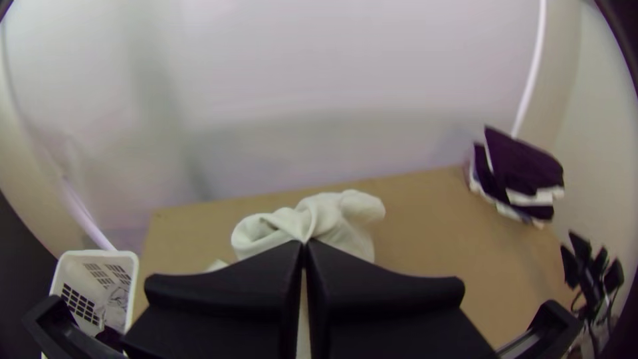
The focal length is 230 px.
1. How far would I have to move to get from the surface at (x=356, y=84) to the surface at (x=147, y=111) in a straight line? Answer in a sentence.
The distance is about 512 millimetres.
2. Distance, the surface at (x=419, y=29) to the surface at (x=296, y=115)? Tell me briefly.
399 millimetres
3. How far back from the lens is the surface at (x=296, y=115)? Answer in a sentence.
It's 546 millimetres away.
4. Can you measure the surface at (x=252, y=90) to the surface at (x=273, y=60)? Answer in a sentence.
I get 84 millimetres.
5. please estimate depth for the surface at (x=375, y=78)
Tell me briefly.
Looks like 511 millimetres.
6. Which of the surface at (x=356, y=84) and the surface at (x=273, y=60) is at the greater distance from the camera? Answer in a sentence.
I think the surface at (x=356, y=84).
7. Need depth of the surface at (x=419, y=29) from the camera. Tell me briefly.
Somewhere near 427 millimetres.
